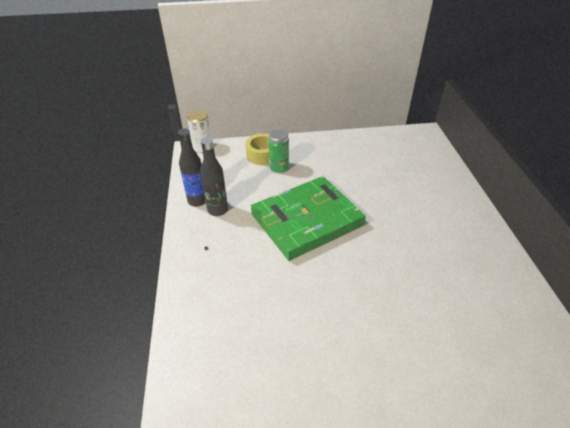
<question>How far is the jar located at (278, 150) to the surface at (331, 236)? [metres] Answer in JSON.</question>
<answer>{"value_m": 0.322}</answer>
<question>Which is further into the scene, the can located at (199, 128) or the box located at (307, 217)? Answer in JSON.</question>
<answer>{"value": "can"}</answer>
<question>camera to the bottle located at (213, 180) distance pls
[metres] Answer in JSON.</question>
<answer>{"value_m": 1.090}</answer>
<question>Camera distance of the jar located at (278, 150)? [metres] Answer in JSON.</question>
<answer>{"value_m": 1.252}</answer>
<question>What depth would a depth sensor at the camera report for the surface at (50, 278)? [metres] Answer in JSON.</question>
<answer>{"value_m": 2.203}</answer>
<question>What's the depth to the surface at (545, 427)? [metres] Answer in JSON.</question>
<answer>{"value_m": 0.776}</answer>
